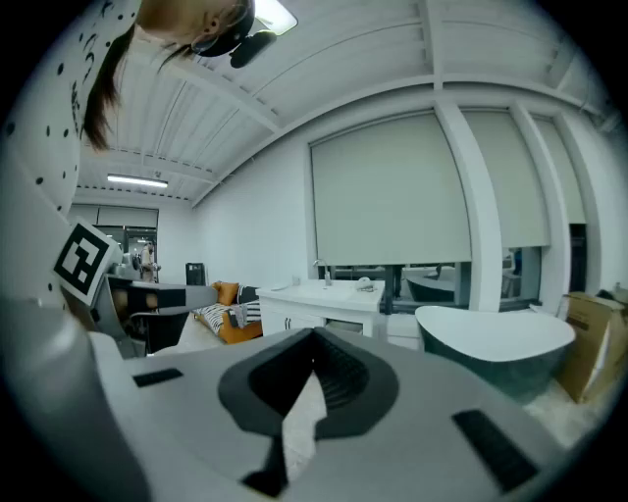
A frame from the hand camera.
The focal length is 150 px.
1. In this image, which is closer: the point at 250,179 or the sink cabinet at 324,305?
the sink cabinet at 324,305
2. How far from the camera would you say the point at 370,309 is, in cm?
~75.5 cm
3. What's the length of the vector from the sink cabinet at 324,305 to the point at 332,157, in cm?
~161.9 cm
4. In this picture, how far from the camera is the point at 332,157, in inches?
~62.5 in
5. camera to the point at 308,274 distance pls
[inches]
~61.5 in
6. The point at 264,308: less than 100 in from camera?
yes
